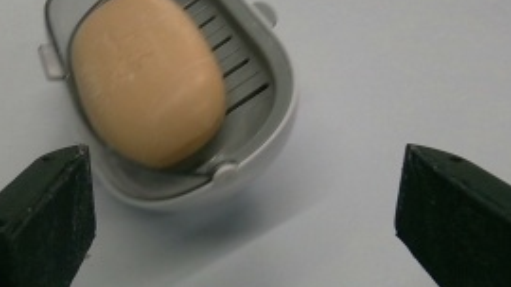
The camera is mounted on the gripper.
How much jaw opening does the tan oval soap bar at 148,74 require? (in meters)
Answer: Approximately 0.056 meters.
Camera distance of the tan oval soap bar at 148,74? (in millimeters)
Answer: Approximately 155 millimeters.
